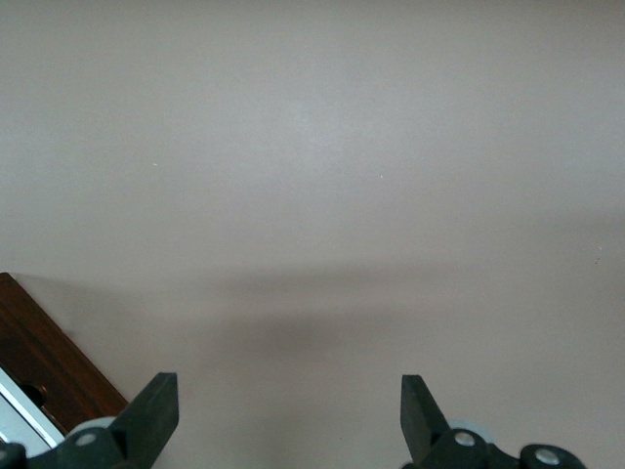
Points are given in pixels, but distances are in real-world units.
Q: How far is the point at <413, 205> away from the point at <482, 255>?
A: Roughly 131 mm in a straight line.
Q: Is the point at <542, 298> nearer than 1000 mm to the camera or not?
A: yes
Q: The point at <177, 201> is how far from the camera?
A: 555 mm, roughly.
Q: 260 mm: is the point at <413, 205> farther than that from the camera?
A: yes
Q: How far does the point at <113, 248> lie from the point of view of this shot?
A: Estimated at 569 mm.
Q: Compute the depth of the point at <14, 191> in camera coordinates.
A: Roughly 555 mm from the viewpoint.
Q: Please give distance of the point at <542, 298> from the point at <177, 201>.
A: The distance is about 570 mm.
